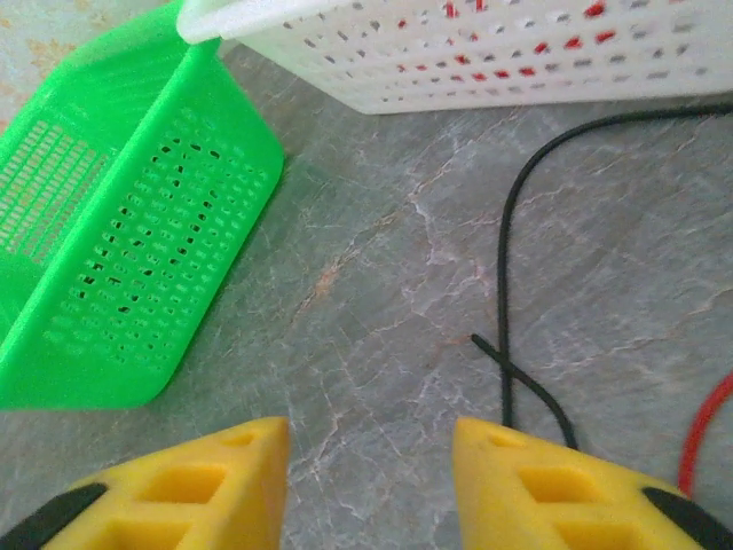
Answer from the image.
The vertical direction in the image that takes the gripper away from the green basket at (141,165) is down.
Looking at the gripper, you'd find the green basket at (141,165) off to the left in this shot.
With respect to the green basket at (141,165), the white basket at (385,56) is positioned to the right in the frame.
